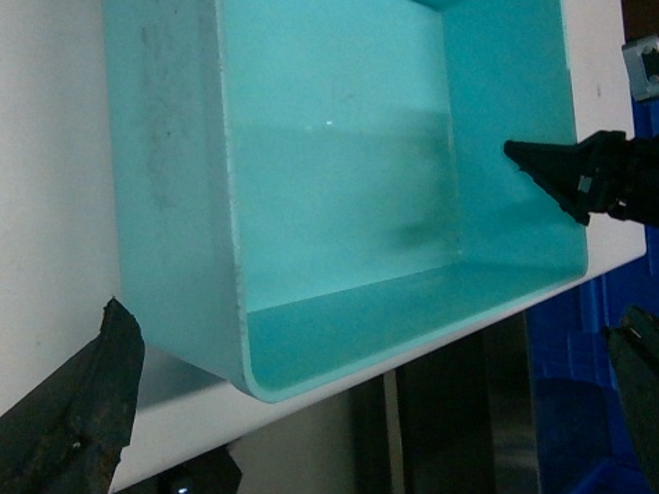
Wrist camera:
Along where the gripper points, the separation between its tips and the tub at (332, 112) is 26.9cm.
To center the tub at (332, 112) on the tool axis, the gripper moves 0.6cm to the left and 6.0cm down.
